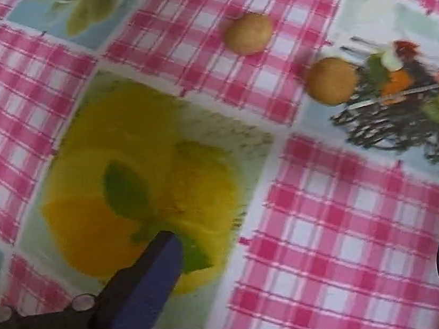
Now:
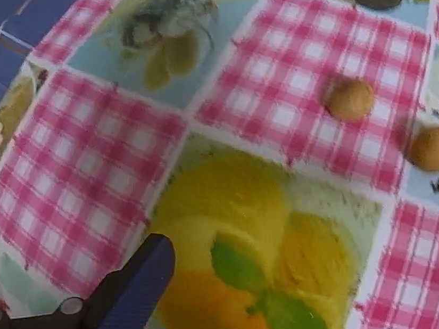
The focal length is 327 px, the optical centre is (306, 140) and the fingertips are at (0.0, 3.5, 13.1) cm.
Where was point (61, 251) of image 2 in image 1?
out of view
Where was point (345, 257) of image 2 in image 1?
[230, 187]
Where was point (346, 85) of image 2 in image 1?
[243, 19]
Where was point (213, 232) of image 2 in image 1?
[107, 162]
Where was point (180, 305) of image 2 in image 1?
[74, 233]
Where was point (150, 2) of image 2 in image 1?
out of view
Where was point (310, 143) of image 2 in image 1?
[205, 75]
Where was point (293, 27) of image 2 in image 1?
out of view
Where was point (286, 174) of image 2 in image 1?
[178, 105]
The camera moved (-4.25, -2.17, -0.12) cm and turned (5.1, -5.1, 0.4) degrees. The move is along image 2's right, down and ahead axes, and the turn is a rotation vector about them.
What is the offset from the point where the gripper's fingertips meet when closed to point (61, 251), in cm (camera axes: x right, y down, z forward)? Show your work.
In image 1: out of view, so can't triangulate
Estimated depth ≈ 13.8 cm
Right of the camera ≈ -13.9 cm
Down from the camera ≈ 6.3 cm
Offset = (right, down, depth) - fingertips = (-13.9, 6.3, 13.8) - (0.0, 3.5, 13.1) = (-13.9, 2.8, 0.7) cm
Would the fingertips close on that exact spot? no
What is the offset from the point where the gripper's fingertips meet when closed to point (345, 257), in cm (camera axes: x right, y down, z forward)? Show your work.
In image 1: (230, 187)
Lens distortion: small
With the camera's turn undone = (230, 187) rotated by (-5.1, 5.1, -0.4) degrees = (260, 217)
Parallax in x = 260 - 345 = -85 px
Pixels from centre = 260 - 306 = -46 px
Depth = (focal length * move right - pixels from centre * move ahead) / parallax = (327 * (-4.25) - (-46) * (-0.12)) / (-85) = (-1389.75 - 5.52) / (-85) = -1395.27 / (-85) = 16.4 cm
Right of the camera ≈ 2.1 cm
Down from the camera ≈ 6.2 cm
Offset = (right, down, depth) - fingertips = (2.1, 6.2, 16.4) - (0.0, 3.5, 13.1) = (2.1, 2.7, 3.3) cm
Would the fingertips close on that exact spot? no
